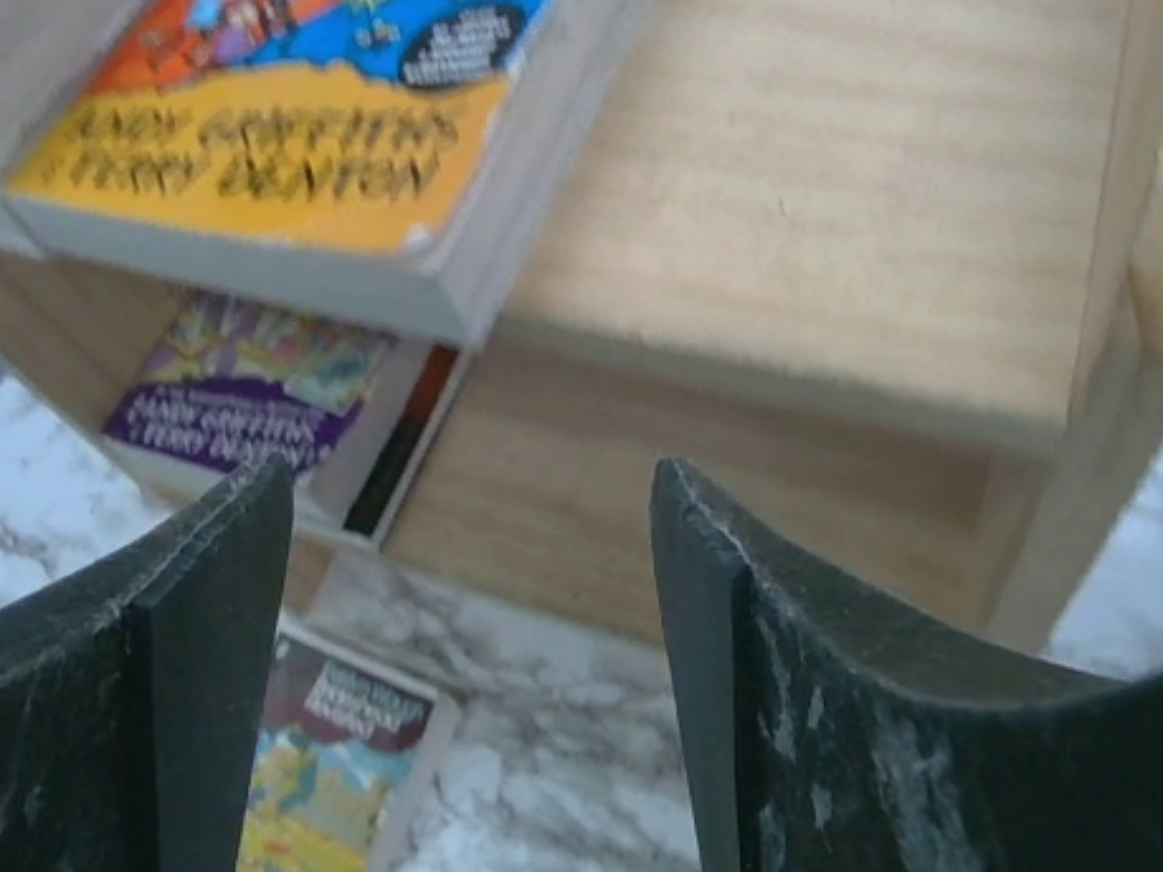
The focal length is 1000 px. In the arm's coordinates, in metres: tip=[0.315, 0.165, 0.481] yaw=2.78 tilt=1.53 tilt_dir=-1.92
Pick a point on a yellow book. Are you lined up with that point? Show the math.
Yellow book: at (315, 133)
Spot straight below the gripper: (520, 584)
Error right in the picture ≈ -0.039 m
Error up in the picture ≈ 0.097 m
Picture right, in the arm's axes = (cos(yaw), sin(yaw)) = (cos(2.78), sin(2.78)) = (-0.935, 0.354)
Picture up, in the arm's axes = (-sin(yaw), cos(yaw)) = (-0.354, -0.935)
Move = error right × picture right + error up × picture up = -0.039 × (-0.935, 0.354) + 0.097 × (-0.354, -0.935) = (0.002, -0.105) m
Goal = tip + move = (0.315, 0.165) + (0.002, -0.105) = (0.317, 0.060) m
Distance to move = √(0.002² + (-0.105)²) = 0.105 m
Lined up (within 0.02 m)? 0.105 ≥ 0.02, so no
